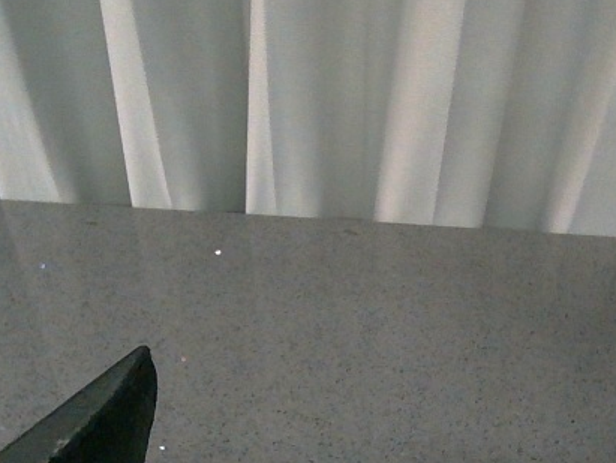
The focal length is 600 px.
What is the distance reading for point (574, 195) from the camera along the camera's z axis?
0.638 m

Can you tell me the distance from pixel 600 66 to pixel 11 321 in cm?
59.4

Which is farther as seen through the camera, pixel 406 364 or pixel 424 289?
pixel 424 289

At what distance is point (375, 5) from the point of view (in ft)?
1.936

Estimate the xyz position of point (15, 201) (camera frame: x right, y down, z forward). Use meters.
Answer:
(-0.346, -0.035, 0.730)

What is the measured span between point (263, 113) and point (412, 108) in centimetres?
15.2

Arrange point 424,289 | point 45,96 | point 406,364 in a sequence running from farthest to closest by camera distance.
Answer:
point 45,96 > point 424,289 > point 406,364

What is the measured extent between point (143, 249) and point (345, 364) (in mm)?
267

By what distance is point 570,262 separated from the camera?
61.9 centimetres

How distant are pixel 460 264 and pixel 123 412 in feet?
1.844

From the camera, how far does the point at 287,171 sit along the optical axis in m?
0.662

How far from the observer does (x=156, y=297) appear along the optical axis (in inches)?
22.26

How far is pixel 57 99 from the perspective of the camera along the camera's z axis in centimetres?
66.2

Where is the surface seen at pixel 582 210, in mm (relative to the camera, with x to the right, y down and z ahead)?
(304, -23, 646)

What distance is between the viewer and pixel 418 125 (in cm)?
61.3

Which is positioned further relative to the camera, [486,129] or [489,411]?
[486,129]

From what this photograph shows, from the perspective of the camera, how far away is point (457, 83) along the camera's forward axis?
0.586 meters

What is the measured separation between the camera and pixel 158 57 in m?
0.596

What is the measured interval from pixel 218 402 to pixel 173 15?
36.8cm

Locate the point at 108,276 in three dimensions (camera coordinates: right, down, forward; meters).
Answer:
(-0.194, 0.044, 0.595)

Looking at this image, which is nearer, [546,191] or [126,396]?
[126,396]

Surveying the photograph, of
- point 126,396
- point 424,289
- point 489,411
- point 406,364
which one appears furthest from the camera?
point 424,289

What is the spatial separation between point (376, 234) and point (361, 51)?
0.197 m
